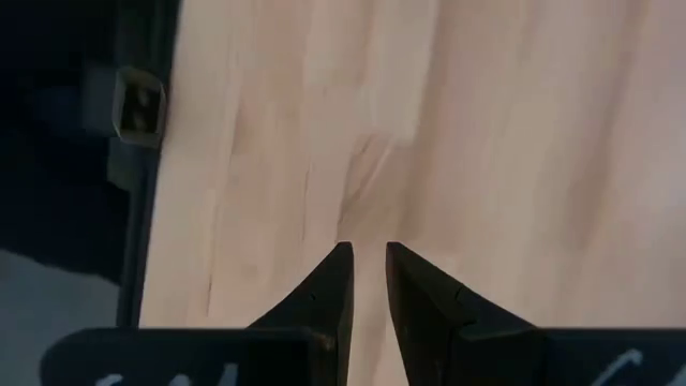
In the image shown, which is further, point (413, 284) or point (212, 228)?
point (212, 228)

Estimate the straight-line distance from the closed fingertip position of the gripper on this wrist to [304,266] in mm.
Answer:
173

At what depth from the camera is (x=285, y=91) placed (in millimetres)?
269

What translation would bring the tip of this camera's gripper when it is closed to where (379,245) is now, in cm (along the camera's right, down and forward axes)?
(1.9, 1.9, 15.9)

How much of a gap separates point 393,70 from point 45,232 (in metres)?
0.313

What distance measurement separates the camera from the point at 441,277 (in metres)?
0.081

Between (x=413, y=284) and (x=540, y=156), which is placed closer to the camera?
(x=413, y=284)

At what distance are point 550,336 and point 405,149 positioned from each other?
23.3 centimetres

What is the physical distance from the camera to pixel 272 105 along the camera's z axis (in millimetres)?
270

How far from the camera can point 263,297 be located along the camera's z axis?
277 millimetres

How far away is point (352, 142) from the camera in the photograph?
10.48 inches

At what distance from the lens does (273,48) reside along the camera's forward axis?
0.268 meters

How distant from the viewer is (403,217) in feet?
0.871

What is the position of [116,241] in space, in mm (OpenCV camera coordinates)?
(-183, 38, 282)

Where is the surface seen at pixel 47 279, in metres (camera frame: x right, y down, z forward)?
(-0.246, 0.070, 0.289)

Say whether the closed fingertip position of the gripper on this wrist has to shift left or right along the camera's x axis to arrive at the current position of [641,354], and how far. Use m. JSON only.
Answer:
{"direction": "right", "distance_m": 0.021}

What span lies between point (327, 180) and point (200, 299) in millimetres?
141

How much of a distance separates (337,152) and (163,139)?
5.50 inches

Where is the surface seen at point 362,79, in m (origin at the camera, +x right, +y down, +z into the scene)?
(0.017, -0.088, 0.264)

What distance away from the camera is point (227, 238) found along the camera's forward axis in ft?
0.910

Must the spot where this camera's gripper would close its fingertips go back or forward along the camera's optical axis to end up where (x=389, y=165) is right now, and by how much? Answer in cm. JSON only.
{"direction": "forward", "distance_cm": 15.6}

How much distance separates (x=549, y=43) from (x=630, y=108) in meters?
0.075

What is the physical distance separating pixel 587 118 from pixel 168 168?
0.321 meters

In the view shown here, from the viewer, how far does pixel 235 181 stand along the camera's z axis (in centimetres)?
27.5

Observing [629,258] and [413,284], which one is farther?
[629,258]
